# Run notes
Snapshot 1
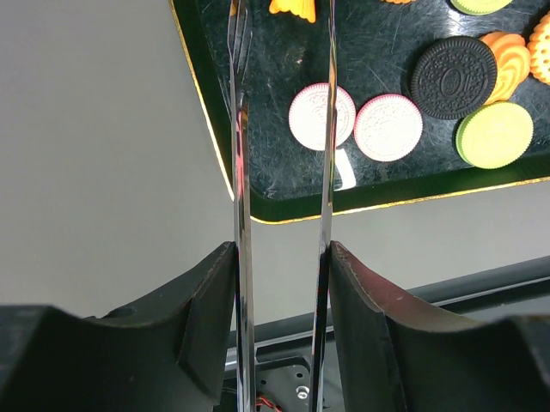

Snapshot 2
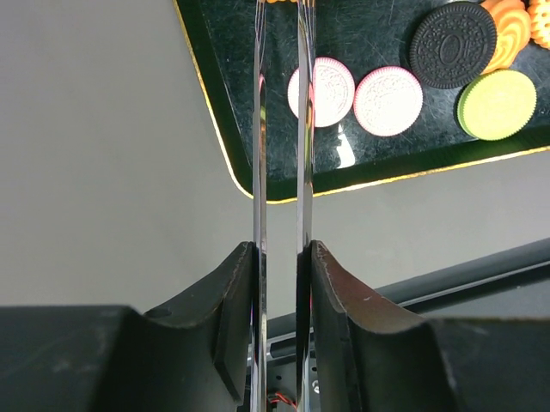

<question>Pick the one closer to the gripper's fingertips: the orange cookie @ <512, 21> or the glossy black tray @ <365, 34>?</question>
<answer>the glossy black tray</answer>
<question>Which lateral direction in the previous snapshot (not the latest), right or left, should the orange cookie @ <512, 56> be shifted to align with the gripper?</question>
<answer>left</answer>
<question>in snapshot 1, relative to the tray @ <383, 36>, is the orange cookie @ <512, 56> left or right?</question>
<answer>right</answer>
